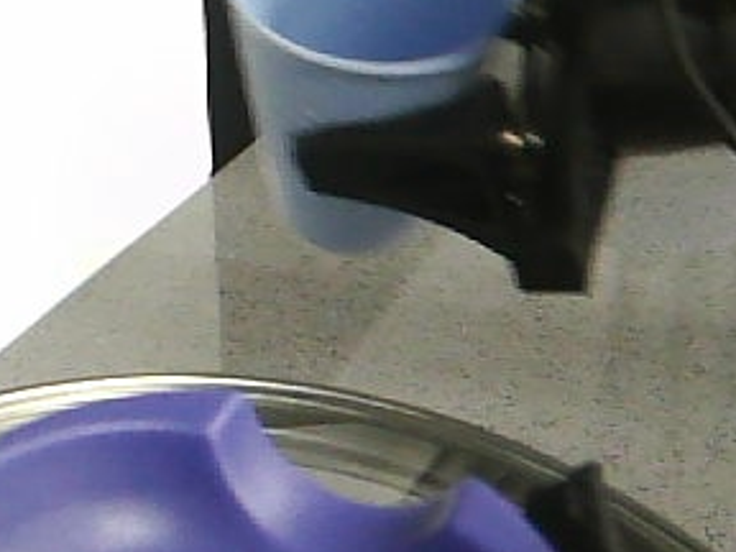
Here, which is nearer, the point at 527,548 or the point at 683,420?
the point at 527,548

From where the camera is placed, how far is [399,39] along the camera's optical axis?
1.358 feet

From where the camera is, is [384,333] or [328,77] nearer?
[328,77]

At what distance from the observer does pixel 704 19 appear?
1.171 feet

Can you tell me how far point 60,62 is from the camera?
72.0 cm

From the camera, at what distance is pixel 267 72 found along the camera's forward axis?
38.5 cm

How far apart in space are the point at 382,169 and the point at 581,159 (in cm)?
5.9

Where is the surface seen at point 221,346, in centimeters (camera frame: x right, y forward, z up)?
(-8.5, 72.4, -4.1)

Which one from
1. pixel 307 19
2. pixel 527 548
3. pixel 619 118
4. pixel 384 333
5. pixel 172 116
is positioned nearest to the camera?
pixel 527 548

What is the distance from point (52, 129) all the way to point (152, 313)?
12.6 cm

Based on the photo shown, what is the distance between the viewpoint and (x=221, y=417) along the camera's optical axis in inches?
3.88

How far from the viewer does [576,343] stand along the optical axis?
738mm

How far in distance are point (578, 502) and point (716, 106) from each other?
27.3 cm

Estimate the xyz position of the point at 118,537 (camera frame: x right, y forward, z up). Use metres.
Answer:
(-0.019, 0.094, -0.020)

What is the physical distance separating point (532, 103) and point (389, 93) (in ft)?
0.135

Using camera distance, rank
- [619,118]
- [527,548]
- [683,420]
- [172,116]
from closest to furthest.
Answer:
[527,548]
[619,118]
[683,420]
[172,116]

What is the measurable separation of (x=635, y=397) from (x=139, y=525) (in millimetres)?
620

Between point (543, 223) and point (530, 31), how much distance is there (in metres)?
0.059

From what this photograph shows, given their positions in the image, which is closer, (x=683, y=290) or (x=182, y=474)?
(x=182, y=474)

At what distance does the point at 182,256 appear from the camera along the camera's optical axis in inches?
32.28

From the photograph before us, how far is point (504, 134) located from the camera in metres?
0.368

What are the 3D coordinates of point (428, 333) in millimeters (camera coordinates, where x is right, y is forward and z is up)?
(34, 746, -33)

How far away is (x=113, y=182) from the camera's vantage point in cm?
80.9
